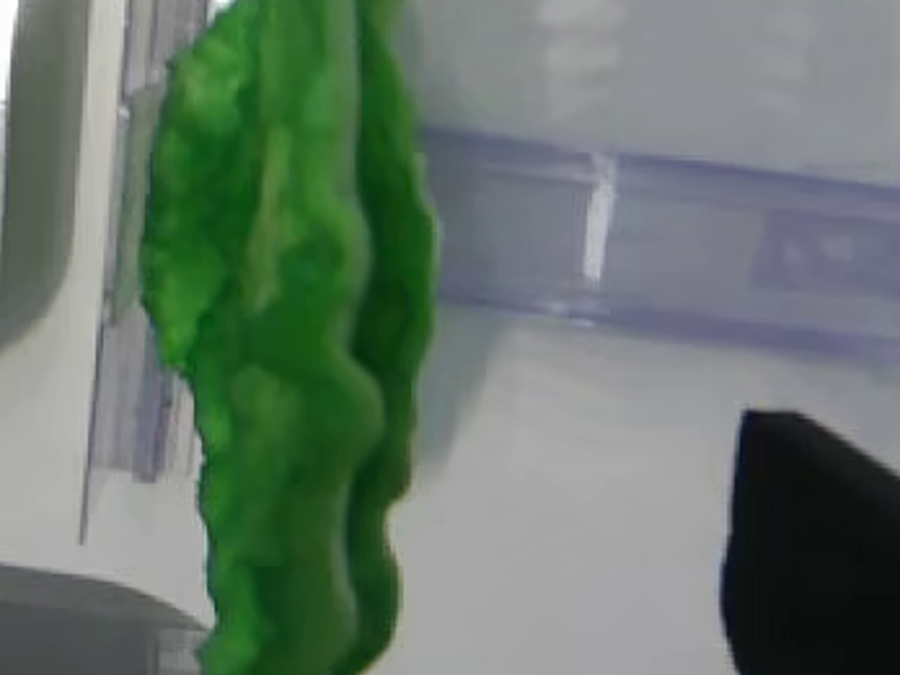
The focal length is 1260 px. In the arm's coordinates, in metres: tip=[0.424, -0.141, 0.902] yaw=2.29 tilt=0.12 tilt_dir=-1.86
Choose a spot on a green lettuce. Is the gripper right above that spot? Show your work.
Green lettuce: at (280, 404)
Where the gripper would land: (323, 496)
Gap right in the image ≈ -0.004 m
Gap up in the image ≈ 0.010 m
Image right, in the arm's axes = (cos(yaw), sin(yaw)) = (cos(2.29), sin(2.29)) = (-0.659, 0.752)
Image up, in the arm's axes = (-sin(yaw), cos(yaw)) = (-0.752, -0.659)
Move = gap right × image right + gap up × image up = -0.004 × (-0.659, 0.752) + 0.010 × (-0.752, -0.659) = (-0.005, -0.010) m
New position = tip + move = (0.424, -0.141) + (-0.005, -0.010) = (0.419, -0.151) m
Length of the move = √((-0.005)² + (-0.010)²) = 0.011 m
Lined up (within 0.02 m)? 0.011 < 0.02, so yes
